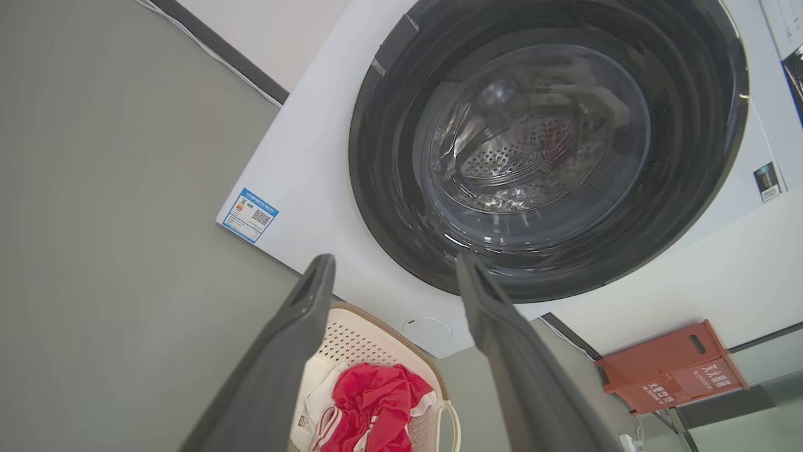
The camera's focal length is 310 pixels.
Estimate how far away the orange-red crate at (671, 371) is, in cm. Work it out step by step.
Actual size ~ 48.1 cm
Edges: (608, 393), (728, 353)
Apparent size = sqrt((728 - 608)**2 + (393 - 353)**2) = 126 px
Depth = focal length * actual size / apparent size = 310 * 48.1 / 126 = 118.3 cm
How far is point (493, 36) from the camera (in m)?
0.331
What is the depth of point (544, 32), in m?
0.325
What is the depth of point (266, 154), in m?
0.469
